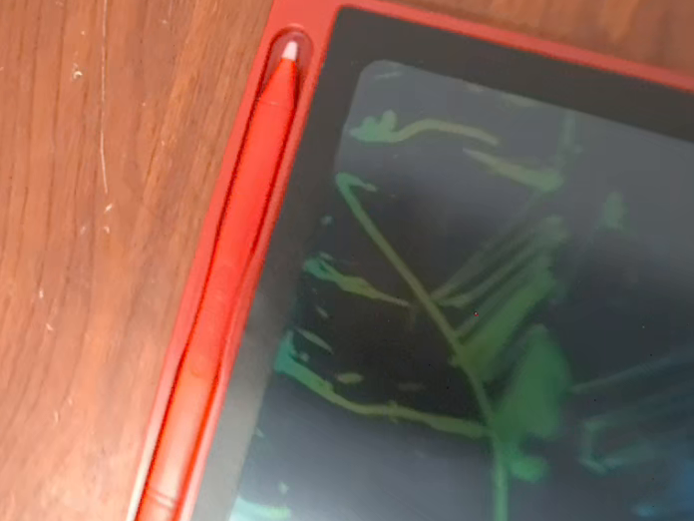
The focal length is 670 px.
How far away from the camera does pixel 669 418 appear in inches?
5.95

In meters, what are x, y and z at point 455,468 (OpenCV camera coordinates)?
(0.021, 0.041, 0.153)

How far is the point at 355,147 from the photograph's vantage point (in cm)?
15.0

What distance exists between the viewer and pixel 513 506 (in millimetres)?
153

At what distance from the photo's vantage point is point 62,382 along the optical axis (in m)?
0.16

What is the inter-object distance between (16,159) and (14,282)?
0.095ft

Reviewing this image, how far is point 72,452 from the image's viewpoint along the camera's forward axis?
0.16 m

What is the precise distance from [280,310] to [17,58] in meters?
0.09

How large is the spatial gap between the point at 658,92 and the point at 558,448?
0.233 ft

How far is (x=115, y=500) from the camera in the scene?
158 mm

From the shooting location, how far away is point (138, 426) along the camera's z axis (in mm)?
157

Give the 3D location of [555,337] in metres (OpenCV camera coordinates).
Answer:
(0.041, 0.014, 0.151)

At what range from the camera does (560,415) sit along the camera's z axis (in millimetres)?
152

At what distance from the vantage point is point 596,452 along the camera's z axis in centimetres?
15.2

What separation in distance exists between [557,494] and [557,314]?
0.114 feet

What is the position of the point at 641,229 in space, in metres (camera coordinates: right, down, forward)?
(0.058, -0.007, 0.150)

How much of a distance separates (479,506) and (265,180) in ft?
0.26

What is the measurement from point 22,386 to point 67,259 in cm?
3.2
